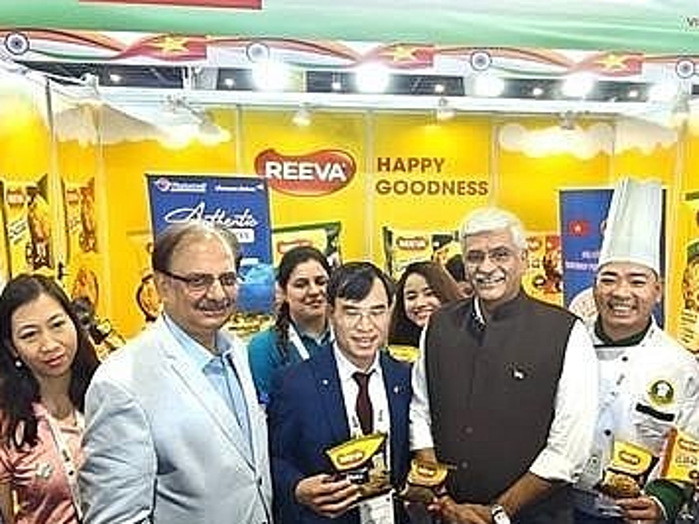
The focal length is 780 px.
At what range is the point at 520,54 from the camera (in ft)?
7.85

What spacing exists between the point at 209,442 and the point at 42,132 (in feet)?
15.2

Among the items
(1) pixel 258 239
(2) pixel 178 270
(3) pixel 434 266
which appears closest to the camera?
(2) pixel 178 270

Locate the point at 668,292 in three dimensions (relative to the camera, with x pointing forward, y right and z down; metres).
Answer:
(6.70, 2.83, 0.27)

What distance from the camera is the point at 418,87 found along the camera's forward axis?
8.13 m

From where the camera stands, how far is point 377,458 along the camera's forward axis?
2.20 meters

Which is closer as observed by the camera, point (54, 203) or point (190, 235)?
point (190, 235)

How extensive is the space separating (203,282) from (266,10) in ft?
2.76

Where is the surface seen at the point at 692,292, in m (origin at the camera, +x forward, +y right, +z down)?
(5.72, 2.60, 0.23)

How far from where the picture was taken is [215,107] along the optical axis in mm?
7916

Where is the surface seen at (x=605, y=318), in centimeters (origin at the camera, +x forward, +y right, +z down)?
(244, 82, 18)

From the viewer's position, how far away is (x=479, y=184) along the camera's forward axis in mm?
8030

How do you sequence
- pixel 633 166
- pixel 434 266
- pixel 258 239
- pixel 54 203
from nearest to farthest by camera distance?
pixel 434 266, pixel 258 239, pixel 54 203, pixel 633 166

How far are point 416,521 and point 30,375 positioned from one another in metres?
1.57

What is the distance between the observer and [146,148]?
7809 millimetres

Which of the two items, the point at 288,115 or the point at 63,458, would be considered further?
the point at 288,115

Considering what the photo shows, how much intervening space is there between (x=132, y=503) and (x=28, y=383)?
52 cm

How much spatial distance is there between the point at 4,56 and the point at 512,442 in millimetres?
1831

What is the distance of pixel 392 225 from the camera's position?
317 inches

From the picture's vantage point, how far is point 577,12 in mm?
2369

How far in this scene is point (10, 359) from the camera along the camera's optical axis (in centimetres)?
222

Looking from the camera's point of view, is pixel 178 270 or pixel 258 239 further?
pixel 258 239

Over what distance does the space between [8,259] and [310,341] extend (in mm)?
2424
